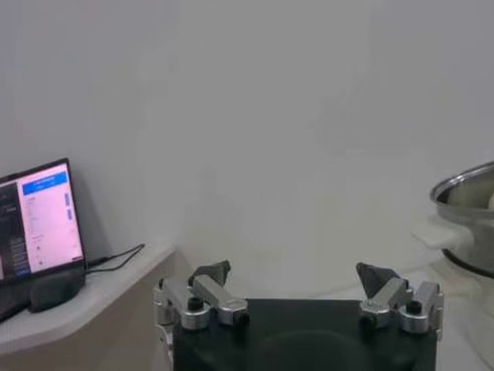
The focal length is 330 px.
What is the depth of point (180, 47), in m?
0.714
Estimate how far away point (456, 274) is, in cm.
38.7
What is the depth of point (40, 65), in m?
0.753
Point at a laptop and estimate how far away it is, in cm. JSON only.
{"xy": [20, 241], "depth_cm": 75.4}
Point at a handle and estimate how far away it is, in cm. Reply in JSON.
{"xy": [439, 233], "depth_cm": 37.0}
